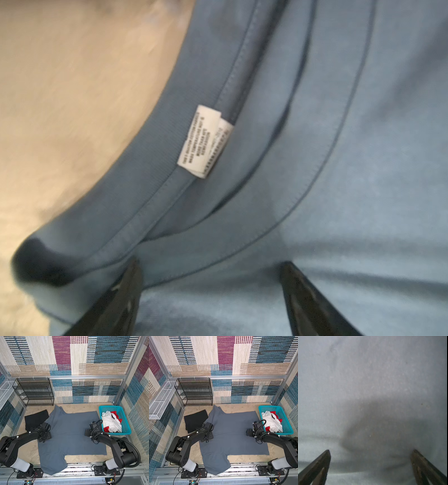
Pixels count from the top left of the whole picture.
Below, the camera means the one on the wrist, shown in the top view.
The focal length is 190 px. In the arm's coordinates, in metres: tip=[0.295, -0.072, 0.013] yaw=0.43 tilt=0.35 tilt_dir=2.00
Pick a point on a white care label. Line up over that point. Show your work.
White care label: at (204, 141)
Spot straight below the gripper: (210, 271)
Offset right in the picture ≈ -0.003 m
Offset up in the picture ≈ 0.061 m
Picture right, in the arm's axes = (cos(yaw), sin(yaw)) = (cos(0.43), sin(0.43)) = (0.909, 0.417)
Picture up, in the arm's axes = (-sin(yaw), cos(yaw)) = (-0.417, 0.909)
Move = offset right × picture right + offset up × picture up = -0.003 × (0.909, 0.417) + 0.061 × (-0.417, 0.909) = (-0.028, 0.054) m
New position = tip + move = (0.295, -0.072) + (-0.028, 0.054) = (0.267, -0.018) m
Distance to move = √((-0.028)² + 0.054²) = 0.061 m
Lined up already (within 0.02 m)? 0.061 ≥ 0.02, so no
